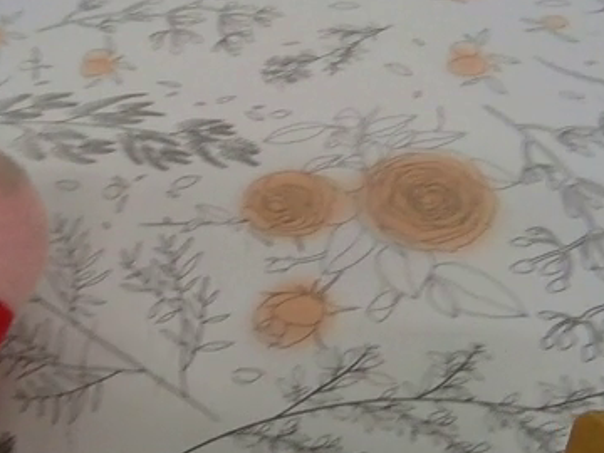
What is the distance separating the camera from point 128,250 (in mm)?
194

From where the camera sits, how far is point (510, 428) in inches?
6.30

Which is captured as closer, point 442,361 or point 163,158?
point 442,361

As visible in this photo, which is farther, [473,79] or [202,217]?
[473,79]

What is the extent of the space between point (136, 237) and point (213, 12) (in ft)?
0.388

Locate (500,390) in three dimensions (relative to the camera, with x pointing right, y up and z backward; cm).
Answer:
(4.7, -3.9, -16.6)

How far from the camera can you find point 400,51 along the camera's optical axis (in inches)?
9.77

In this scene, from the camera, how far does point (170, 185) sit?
8.28 inches

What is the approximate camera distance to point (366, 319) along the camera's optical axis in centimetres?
17.8

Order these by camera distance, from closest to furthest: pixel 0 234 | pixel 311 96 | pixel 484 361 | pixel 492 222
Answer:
pixel 0 234 < pixel 484 361 < pixel 492 222 < pixel 311 96

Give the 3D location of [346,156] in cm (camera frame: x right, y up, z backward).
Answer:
(1.4, 2.3, -21.5)

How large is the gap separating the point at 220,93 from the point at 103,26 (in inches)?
2.79

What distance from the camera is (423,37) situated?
25.3 centimetres

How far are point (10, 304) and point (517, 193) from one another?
146 millimetres

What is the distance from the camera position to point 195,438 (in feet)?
0.521

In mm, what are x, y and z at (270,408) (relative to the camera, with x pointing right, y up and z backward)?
(-8, -45, -164)

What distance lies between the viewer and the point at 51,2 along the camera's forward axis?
0.920 feet

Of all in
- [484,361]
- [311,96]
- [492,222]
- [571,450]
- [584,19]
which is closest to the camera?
[571,450]

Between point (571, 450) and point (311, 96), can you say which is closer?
point (571, 450)

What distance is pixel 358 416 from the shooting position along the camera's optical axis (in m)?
0.162

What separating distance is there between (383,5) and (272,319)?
14.9 centimetres

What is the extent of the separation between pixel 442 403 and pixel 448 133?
0.093 m
